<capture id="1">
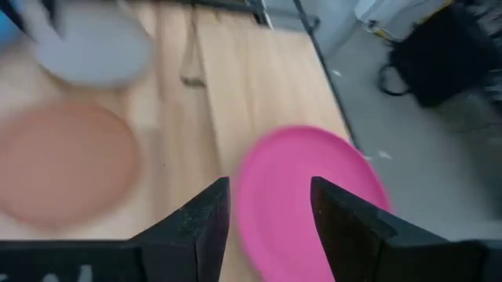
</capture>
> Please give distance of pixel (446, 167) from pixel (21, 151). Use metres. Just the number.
2.5
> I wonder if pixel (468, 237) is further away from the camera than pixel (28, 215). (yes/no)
yes
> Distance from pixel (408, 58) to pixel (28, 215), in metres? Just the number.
2.6
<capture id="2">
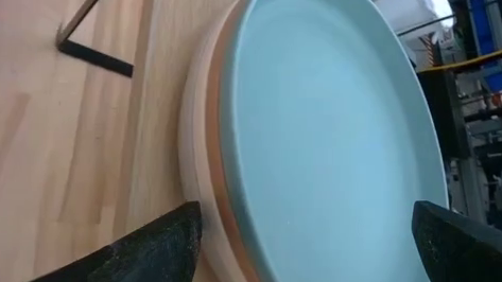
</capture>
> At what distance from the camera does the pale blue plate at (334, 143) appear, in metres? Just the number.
0.2
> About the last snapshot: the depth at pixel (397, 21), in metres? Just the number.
2.3
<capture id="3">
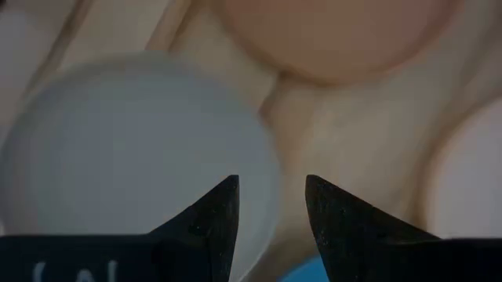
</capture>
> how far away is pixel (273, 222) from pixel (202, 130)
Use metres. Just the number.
0.1
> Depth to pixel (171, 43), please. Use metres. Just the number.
0.2
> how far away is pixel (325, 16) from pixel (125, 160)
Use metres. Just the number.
0.2
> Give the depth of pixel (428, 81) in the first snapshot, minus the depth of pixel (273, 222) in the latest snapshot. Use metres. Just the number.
1.9
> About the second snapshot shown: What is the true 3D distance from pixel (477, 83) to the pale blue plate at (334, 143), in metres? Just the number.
3.2
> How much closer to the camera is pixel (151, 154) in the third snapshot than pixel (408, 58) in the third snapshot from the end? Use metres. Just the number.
2.0
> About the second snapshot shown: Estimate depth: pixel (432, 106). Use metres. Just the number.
2.1
